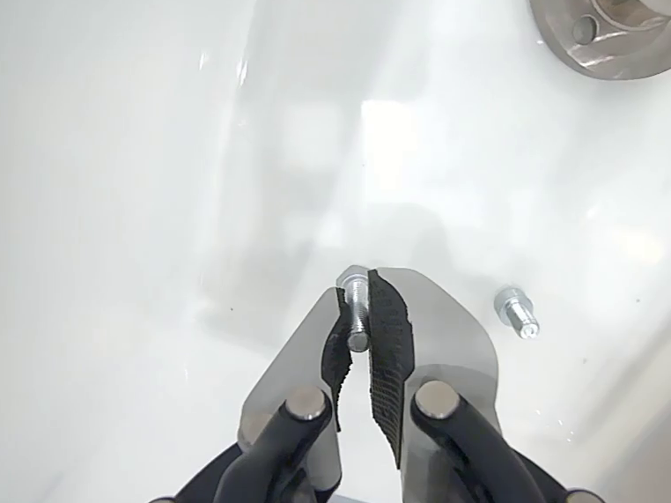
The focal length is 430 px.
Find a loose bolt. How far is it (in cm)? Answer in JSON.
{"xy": [514, 311], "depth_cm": 15.0}
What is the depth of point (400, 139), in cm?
12.9
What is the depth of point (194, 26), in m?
0.11
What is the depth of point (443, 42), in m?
0.12
